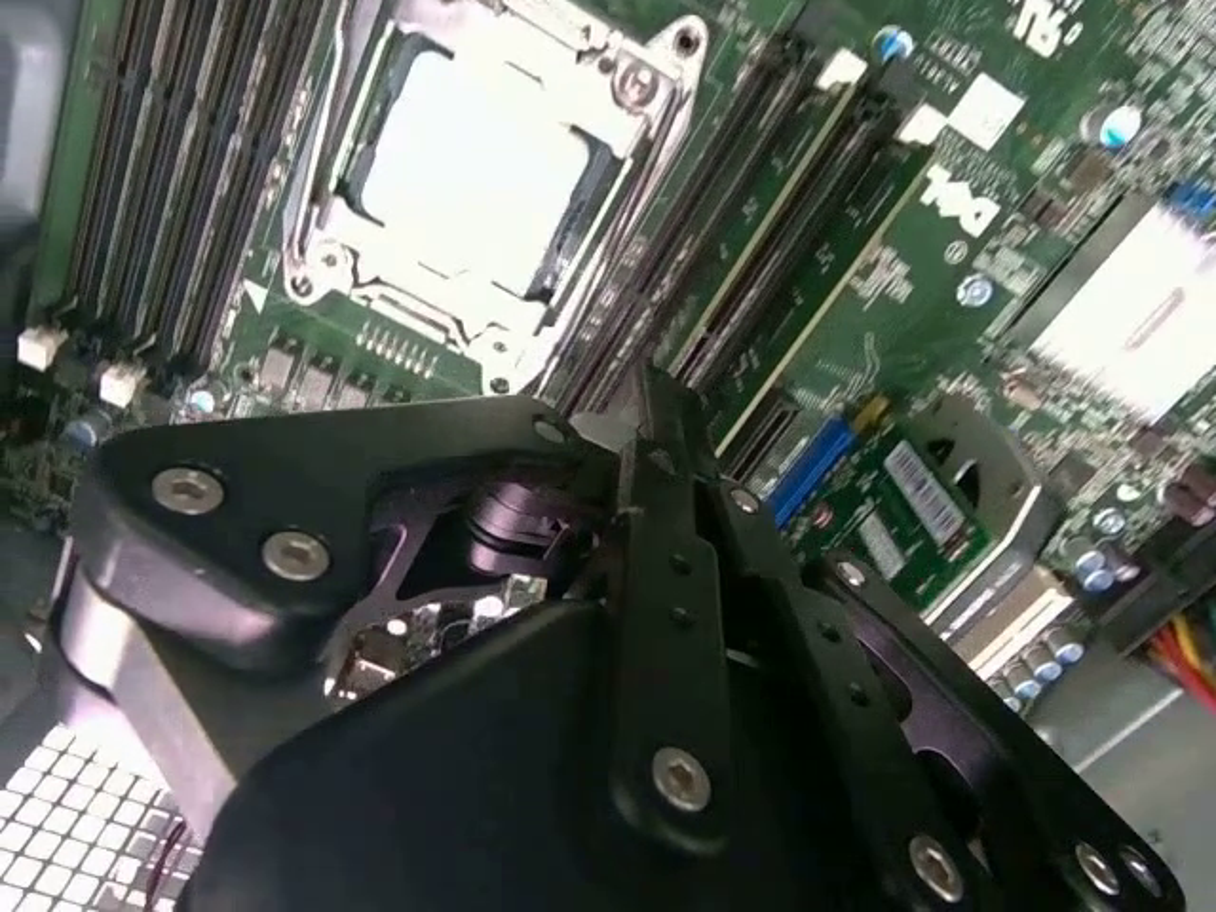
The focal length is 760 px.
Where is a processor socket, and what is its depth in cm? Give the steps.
Pixel: (504, 137)
Endpoints: (350, 90), (631, 224)
Apparent size = sqrt((631 - 350)^2 + (224 - 90)^2) = 311 px
True size ≈ 7.0 cm
Depth = focal length * true size / apparent size = 760 * 7.0 / 311 = 17.1 cm
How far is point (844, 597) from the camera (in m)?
0.119
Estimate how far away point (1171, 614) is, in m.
0.208
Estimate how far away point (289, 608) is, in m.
0.068
